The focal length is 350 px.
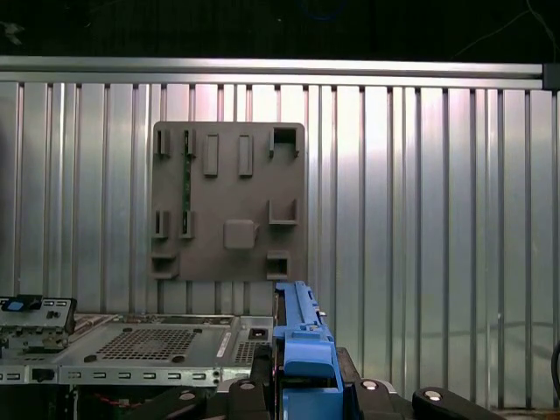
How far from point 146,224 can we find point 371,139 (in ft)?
1.10

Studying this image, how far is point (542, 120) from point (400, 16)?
1.05 meters

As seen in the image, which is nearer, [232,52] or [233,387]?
[233,387]

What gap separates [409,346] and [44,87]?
624 mm

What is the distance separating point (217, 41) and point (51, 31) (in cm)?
63.0

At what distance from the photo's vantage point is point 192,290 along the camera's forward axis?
1.562 ft

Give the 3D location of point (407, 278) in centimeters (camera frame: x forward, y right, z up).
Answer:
(48.3, 17.7, -9.0)

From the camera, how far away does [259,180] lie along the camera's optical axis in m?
0.47

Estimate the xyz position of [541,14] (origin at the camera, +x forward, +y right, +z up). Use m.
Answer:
(1.342, 1.019, 0.782)

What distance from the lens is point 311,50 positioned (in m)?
1.31

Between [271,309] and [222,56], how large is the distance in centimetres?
112.4

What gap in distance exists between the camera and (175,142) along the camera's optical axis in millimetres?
465

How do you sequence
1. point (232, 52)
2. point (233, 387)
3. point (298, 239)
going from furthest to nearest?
point (232, 52) > point (298, 239) > point (233, 387)

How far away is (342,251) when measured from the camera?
0.48 metres

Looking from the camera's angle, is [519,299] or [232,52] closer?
[519,299]

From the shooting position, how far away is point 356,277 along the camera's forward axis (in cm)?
48.1

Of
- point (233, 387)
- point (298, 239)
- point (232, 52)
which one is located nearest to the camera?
point (233, 387)

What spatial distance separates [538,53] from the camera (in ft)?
4.39

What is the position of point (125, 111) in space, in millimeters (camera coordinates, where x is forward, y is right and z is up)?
(479, -216, 143)

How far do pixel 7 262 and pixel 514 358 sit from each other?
721 mm

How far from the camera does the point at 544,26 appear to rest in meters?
1.34

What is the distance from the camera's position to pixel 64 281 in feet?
1.56

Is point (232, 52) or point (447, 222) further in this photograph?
point (232, 52)
